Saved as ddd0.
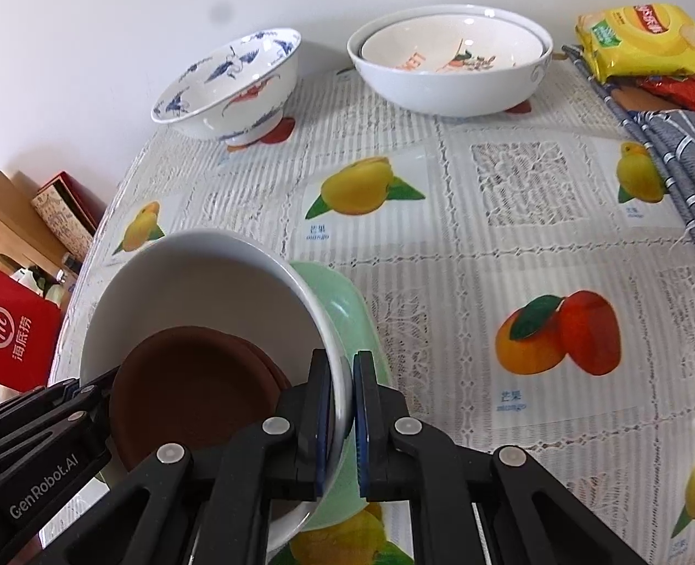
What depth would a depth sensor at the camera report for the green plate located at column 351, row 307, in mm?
163 millimetres

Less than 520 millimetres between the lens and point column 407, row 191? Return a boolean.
true

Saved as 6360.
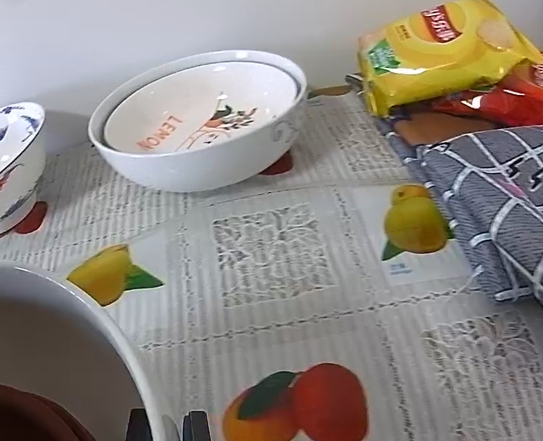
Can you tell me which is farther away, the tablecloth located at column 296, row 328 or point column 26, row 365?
the tablecloth located at column 296, row 328

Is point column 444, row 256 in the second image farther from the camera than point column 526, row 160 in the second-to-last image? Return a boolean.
true

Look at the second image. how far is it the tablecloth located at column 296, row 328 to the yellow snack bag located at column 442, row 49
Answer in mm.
294 millimetres

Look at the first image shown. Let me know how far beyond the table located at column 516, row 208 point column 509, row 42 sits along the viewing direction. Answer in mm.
42 millimetres

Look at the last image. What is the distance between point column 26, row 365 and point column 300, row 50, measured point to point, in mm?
448 millimetres

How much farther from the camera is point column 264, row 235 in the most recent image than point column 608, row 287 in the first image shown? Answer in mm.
152 millimetres

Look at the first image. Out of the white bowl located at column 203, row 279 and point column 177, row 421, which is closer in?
point column 177, row 421

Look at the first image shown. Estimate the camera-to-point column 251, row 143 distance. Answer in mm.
337 millimetres

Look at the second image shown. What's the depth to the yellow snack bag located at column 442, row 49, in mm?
361 millimetres

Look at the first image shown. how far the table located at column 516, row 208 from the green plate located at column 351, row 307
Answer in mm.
143 millimetres

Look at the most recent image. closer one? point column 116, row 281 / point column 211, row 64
point column 116, row 281

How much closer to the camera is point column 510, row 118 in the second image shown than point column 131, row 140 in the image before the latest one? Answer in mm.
99 millimetres

